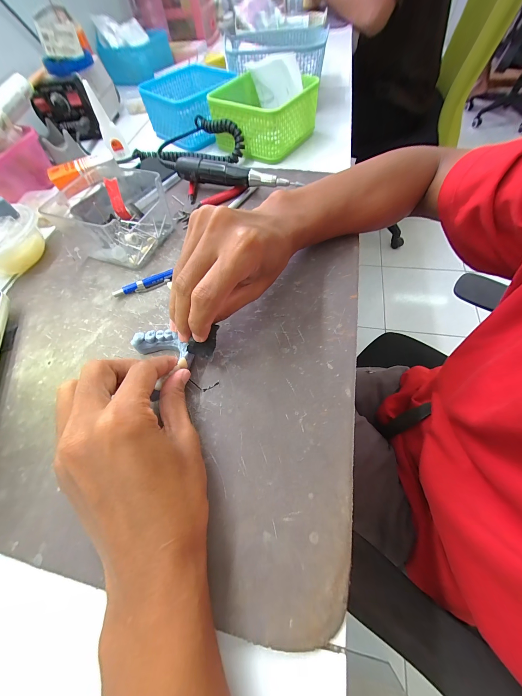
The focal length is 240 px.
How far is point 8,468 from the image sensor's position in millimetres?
190

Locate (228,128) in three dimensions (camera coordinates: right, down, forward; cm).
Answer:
(-5.0, -33.2, 37.0)

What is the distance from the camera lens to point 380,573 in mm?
286

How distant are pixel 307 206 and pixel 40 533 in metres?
0.331

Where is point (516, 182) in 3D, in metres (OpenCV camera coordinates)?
(0.225, -0.146, 0.215)

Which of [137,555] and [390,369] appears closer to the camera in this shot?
[137,555]

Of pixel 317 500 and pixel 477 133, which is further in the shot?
pixel 477 133

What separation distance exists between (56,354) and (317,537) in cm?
27.5

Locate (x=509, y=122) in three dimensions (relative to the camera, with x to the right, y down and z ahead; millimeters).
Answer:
(1671, -1519, 1648)

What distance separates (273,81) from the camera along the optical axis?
37.8 cm

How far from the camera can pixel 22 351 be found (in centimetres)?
24.3

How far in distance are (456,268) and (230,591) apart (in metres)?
1.506

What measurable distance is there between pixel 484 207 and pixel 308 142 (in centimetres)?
30.0

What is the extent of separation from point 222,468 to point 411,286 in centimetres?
133.8

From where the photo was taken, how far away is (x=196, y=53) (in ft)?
1.869

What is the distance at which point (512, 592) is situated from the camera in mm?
161

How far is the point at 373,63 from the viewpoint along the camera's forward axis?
0.729m

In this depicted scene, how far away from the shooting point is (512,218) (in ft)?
0.733

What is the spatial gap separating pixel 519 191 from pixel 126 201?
41.1cm

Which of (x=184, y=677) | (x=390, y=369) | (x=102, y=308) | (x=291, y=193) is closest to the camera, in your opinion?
(x=184, y=677)

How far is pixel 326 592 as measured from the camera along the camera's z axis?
0.473 feet

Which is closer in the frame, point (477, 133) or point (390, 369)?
point (390, 369)

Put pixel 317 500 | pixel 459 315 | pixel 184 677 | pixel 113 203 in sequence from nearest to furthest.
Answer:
1. pixel 184 677
2. pixel 317 500
3. pixel 113 203
4. pixel 459 315
